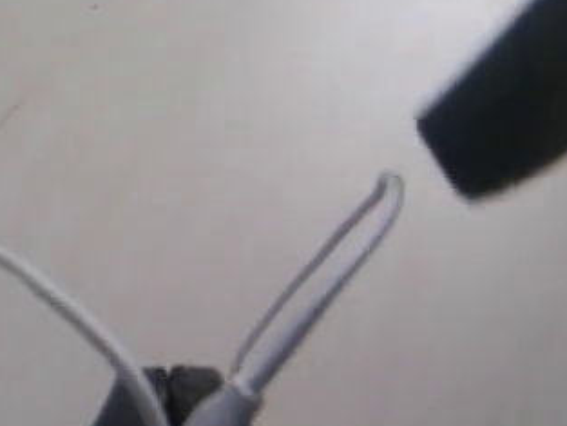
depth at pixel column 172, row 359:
490 millimeters
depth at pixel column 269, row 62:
639 millimeters
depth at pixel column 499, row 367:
527 millimeters
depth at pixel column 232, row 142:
589 millimeters
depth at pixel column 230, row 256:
536 millimeters
